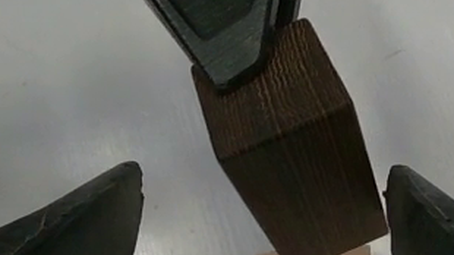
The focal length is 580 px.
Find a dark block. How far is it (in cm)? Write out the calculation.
Position in the image: (286, 135)
Edge pixels: (230, 179), (356, 120)
Span in pixels = √((356 − 230)² + (179 − 120)²) = 139 px
Real span ≈ 2.9 cm
Distance from the camera = focal length × real span / span in pixels = 580 × 2.9 / 139 = 12.1 cm
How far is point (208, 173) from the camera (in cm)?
43.6
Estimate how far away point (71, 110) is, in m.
0.465
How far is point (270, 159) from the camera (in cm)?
11.8
